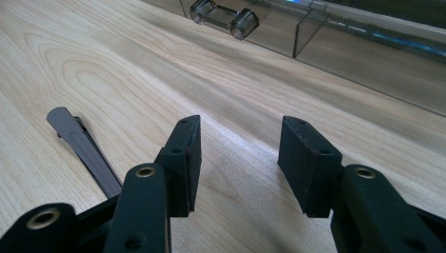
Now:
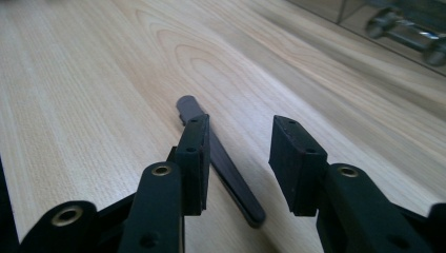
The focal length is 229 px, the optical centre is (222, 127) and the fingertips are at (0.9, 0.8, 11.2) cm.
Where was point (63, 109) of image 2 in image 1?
out of view
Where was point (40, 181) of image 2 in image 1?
out of view
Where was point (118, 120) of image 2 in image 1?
out of view
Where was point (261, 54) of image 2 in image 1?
[143, 56]
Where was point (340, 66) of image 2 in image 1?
[212, 55]
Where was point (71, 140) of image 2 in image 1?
out of view
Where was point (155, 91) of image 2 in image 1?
[38, 109]
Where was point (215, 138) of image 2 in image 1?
[93, 143]
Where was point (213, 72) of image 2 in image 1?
[96, 81]
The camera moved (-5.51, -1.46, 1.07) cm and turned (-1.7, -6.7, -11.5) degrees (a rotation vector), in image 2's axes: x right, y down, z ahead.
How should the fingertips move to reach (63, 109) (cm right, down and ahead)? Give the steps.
Same point in image 1: out of view, so can't triangulate
Depth ≈ 15.5 cm
Right of the camera = (x − centre x) × depth / focal length = (63 − 222) × 15.5 / 229 = -10.8 cm
Down from the camera = (y − centre y) × depth / focal length = (109 − 127) × 15.5 / 229 = -1.2 cm
From the fingertips = (right, down, depth) − fingertips = (-10.8, -1.2, 15.5) − (0.9, 0.8, 11.2) = (-11.7, -2.0, 4.3) cm
Would the fingertips close on that exact spot? no
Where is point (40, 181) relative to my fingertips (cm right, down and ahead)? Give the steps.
Same point in image 1: out of view, so can't triangulate
Depth ≈ 12.7 cm
Right of the camera = (x − centre x) × depth / focal length = (40 − 222) × 12.7 / 229 = -10.1 cm
Down from the camera = (y − centre y) × depth / focal length = (181 − 127) × 12.7 / 229 = 3.0 cm
From the fingertips = (right, down, depth) − fingertips = (-10.1, 3.0, 12.7) − (0.9, 0.8, 11.2) = (-11.0, 2.2, 1.5) cm
Would the fingertips close on that exact spot? no
